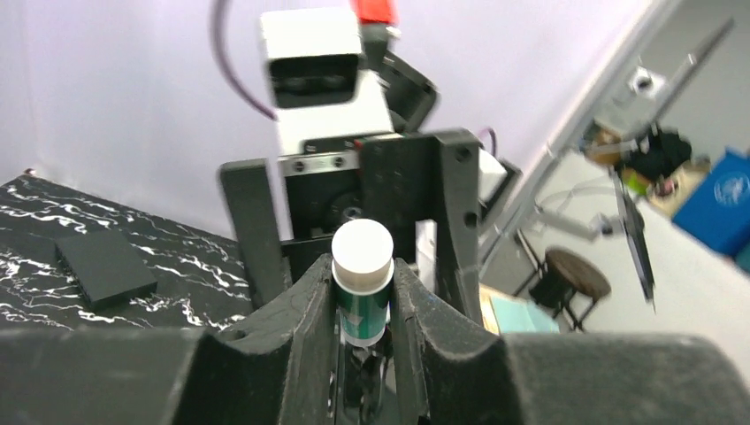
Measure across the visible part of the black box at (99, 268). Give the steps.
Actual size ≈ 10.7 cm
Edge pixels: (77, 283), (134, 248)
Size in pixels = √((134 − 77)² + (283 − 248)²) = 67 px
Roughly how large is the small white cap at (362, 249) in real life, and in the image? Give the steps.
Actual size ≈ 2.2 cm
Edge pixels: (362, 219), (362, 294)
Size in pixels = 294 − 219 = 75 px
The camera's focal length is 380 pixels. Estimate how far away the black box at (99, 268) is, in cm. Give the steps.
Depth = focal length × actual size ÷ size in pixels = 380 × 10.7 ÷ 67 = 60.7 cm
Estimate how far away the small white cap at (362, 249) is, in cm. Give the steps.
Depth = focal length × actual size ÷ size in pixels = 380 × 2.2 ÷ 75 = 11.1 cm
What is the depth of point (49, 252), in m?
0.655
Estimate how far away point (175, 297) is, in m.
0.684
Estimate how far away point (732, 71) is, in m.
2.437
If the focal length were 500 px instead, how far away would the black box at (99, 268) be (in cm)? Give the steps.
Depth = focal length × actual size ÷ size in pixels = 500 × 10.7 ÷ 67 = 79.9 cm
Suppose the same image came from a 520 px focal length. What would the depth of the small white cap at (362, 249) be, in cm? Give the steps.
Depth = focal length × actual size ÷ size in pixels = 520 × 2.2 ÷ 75 = 15.3 cm
